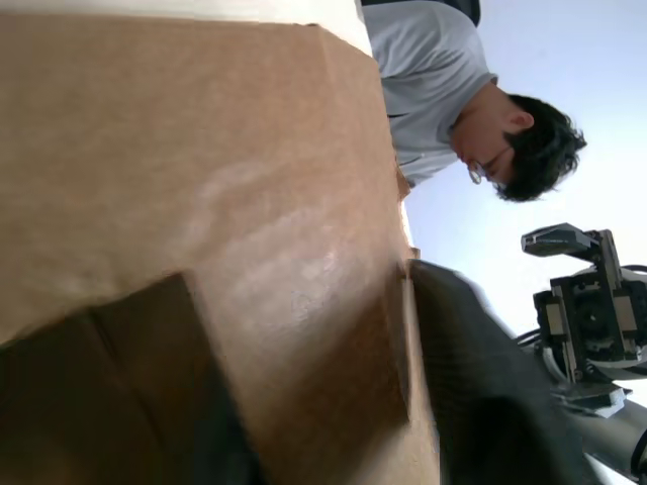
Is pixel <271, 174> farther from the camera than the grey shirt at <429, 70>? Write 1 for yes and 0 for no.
0
